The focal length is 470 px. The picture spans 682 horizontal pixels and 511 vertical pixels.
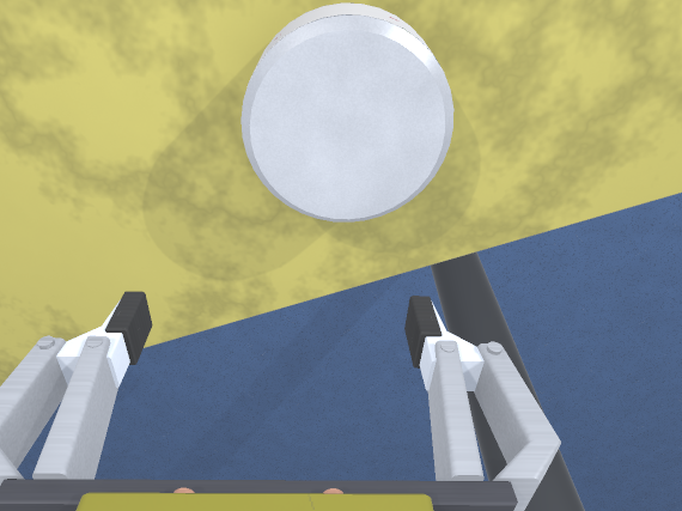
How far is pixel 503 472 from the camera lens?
0.386ft

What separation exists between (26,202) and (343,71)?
0.184 meters

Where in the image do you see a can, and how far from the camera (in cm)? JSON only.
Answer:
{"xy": [347, 114], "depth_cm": 18.4}

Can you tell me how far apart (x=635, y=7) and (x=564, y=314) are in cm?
118.6

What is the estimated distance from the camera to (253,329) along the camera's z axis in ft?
4.204

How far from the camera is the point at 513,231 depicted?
25.9 centimetres

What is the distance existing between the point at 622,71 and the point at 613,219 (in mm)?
1007

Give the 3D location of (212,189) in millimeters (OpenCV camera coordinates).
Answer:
(-66, -34, 241)

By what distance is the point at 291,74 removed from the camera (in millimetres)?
175

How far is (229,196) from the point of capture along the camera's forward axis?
24.4cm

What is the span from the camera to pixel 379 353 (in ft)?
4.402

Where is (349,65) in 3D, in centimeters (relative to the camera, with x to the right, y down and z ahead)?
(0.3, -6.9, 17.4)

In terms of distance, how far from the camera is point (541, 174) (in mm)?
239

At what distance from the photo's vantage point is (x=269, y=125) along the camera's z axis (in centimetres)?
18.6
